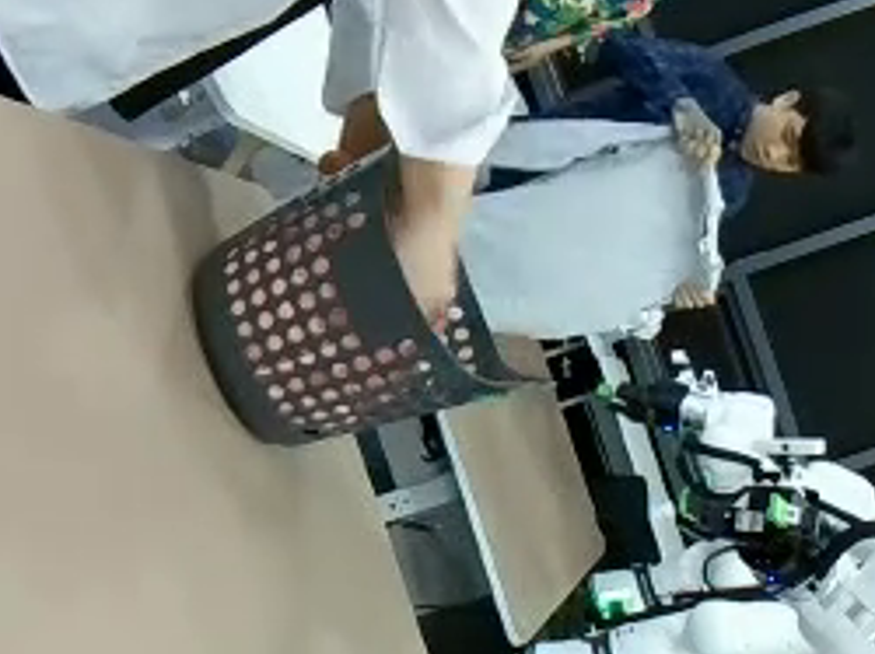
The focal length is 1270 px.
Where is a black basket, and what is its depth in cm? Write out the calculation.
Pixel: (316, 340)
Endpoints: (281, 206), (389, 422)
Size in the image = sqrt((389 - 281)^2 + (422 - 206)^2) = 241 px
Real size ≈ 20.1 cm
Depth = focal length * real size / size in the image = 1270 * 20.1 / 241 = 105.9 cm
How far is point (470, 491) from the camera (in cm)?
214.3
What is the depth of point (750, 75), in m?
4.707
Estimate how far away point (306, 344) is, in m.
1.014
